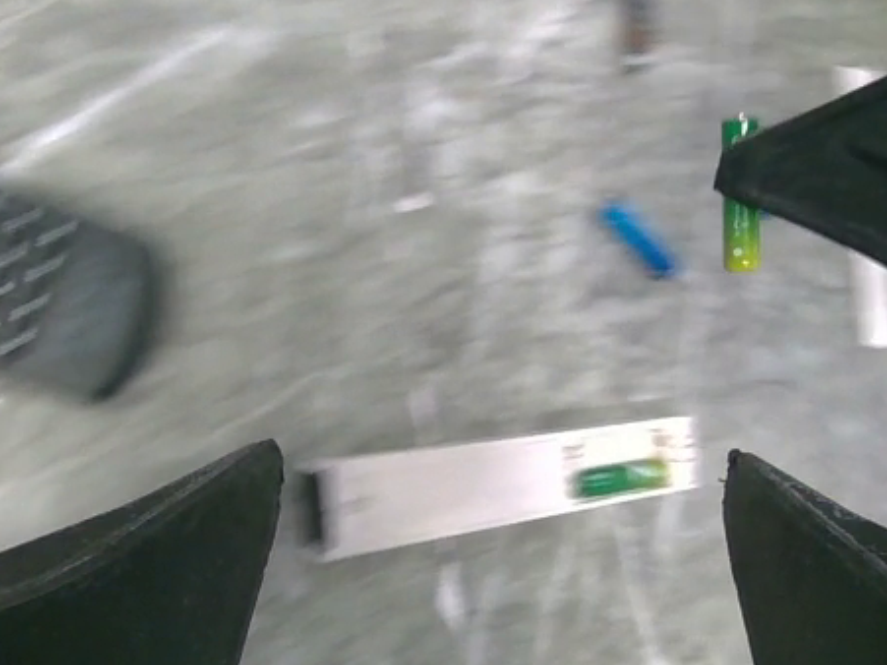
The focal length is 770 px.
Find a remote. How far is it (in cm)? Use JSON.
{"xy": [28, 292], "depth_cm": 18.7}
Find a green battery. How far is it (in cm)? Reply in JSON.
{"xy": [648, 473], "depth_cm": 29.6}
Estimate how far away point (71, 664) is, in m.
0.082
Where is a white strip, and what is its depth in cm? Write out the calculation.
Location: (396, 498)
Edge pixels: (498, 441), (514, 522)
Span in the image = √((514 - 498)² + (522 - 441)²) = 83 px
Actual span ≈ 2.8 cm
Distance from the camera = focal length · actual span / span in the image = 770 · 2.8 / 83 = 26.0 cm
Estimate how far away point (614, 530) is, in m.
0.314
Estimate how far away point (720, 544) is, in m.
0.347
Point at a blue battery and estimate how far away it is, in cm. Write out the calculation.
Location: (618, 217)
Edge pixels: (605, 204), (674, 275)
Span in the image = √((674 - 605)² + (275 - 204)²) = 99 px
Actual span ≈ 4.3 cm
Distance from the camera = focal length · actual span / span in the image = 770 · 4.3 / 99 = 33.4 cm
